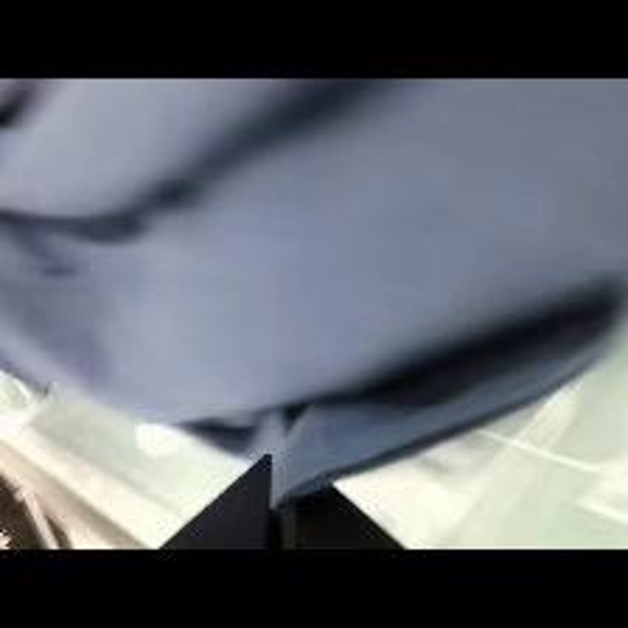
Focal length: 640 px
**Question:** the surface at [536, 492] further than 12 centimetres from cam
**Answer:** Yes

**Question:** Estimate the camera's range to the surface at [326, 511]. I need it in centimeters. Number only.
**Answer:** 14.9

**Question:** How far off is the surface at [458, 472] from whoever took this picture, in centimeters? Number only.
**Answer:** 21.1

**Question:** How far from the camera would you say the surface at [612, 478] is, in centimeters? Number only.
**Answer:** 17.0

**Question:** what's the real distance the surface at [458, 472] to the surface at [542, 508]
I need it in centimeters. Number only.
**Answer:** 2.8

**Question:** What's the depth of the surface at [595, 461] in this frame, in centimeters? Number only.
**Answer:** 17.2

